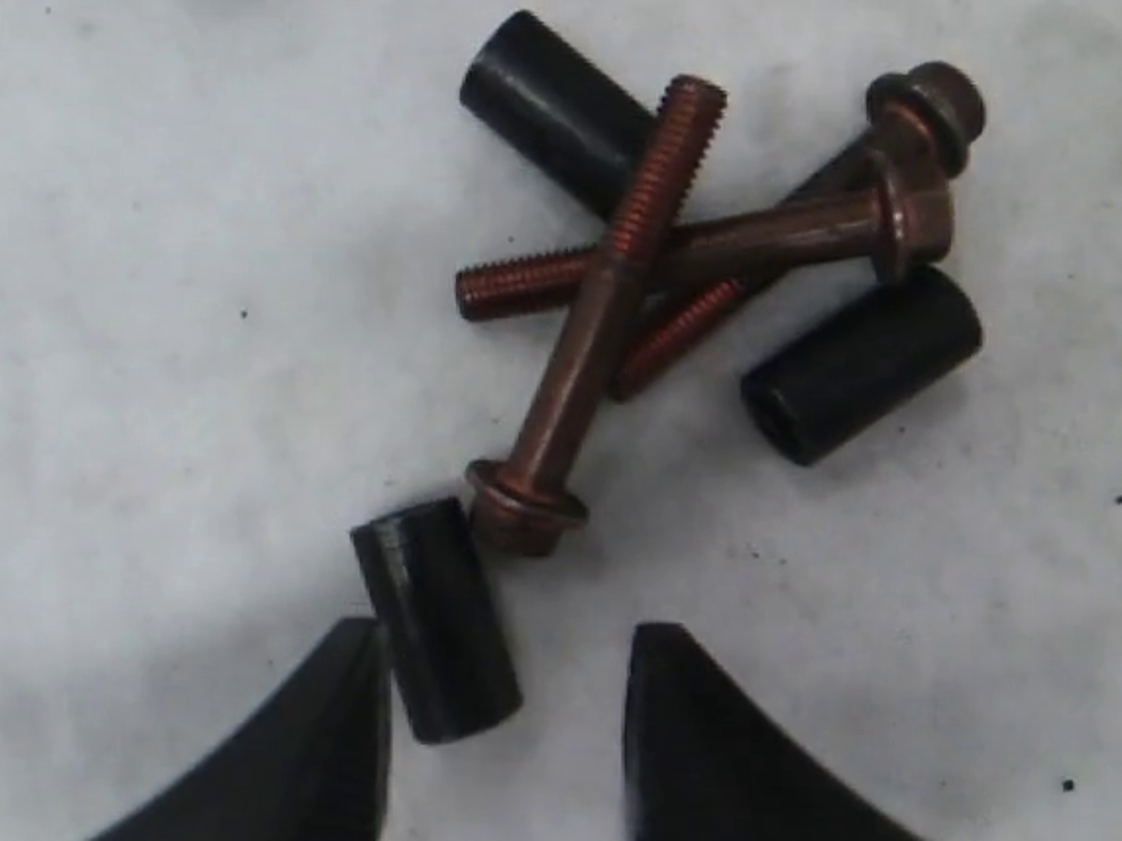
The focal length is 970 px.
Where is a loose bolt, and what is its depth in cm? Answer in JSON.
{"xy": [596, 325], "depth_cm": 14.2}
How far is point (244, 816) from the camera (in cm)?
7.3
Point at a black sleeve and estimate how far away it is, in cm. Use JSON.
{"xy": [437, 619], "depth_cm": 14.2}
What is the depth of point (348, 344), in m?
0.159
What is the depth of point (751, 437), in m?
0.162
